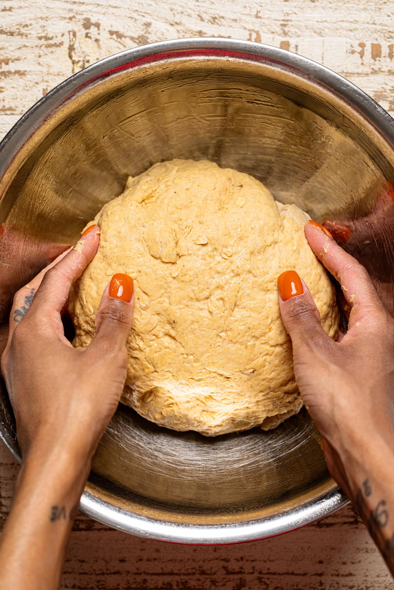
(1) What's the range from the camera to the ball of dough? Answer in a sentence.
Solution: From where the picture was taken, the ball of dough is about 0.372 m away.
(2) The spot at column 350, row 473 or the spot at column 171, row 372, farther from camera? Answer in a sentence.
Solution: Of the spot at column 350, row 473 and the spot at column 171, row 372, the more distant from the viewpoint is the spot at column 171, row 372.
(3) Is the spot at column 56, row 209 less than 0.6 m from the camera? (Y/N)
Solution: Y.
(4) Depth to the spot at column 198, row 102, please. Answer in a sentence.
Solution: From where the picture was taken, the spot at column 198, row 102 is about 0.384 m away.
(5) The spot at column 171, row 372 from the ball of dough at column 204, row 296, distance? Reply in plain English.
Solution: Straight-line distance, the spot at column 171, row 372 to the ball of dough at column 204, row 296: 0.056 m.
